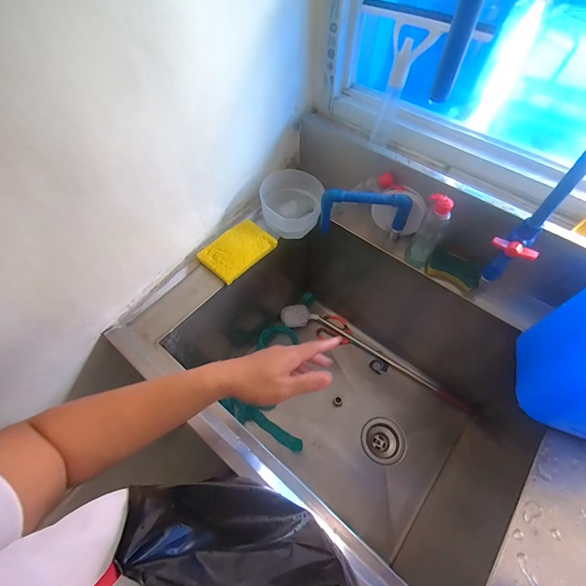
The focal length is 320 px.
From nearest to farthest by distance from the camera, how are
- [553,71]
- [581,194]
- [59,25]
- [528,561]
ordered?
[59,25] → [528,561] → [581,194] → [553,71]

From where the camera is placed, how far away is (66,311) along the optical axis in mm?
495

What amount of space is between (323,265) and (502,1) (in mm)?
695

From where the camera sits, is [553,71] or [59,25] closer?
[59,25]

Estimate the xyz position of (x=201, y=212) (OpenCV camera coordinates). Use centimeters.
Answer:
(-18.4, -16.2, 64.6)

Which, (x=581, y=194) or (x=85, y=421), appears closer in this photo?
(x=85, y=421)

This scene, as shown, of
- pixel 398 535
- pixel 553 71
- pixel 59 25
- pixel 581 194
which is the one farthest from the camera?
pixel 398 535

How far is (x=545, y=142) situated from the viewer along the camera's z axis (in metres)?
0.69

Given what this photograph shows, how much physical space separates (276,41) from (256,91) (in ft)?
0.29

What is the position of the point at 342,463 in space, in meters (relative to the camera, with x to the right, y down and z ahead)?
(0.129, 0.446, 0.838)

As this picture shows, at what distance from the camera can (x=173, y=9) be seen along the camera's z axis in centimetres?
41.4

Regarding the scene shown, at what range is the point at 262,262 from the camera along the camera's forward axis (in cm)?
96.7

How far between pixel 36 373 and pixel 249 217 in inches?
19.43

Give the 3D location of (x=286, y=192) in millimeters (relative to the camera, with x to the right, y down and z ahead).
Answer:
(-14, -230, 739)

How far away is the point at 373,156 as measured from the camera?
2.166 feet

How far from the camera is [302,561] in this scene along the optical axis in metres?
0.21

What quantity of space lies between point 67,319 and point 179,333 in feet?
0.59

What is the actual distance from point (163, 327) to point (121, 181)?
0.909ft

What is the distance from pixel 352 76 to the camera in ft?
2.35

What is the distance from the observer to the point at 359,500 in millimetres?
798

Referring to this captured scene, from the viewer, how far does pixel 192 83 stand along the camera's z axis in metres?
0.49

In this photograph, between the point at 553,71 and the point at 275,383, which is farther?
the point at 553,71

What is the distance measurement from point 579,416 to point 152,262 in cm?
71.1
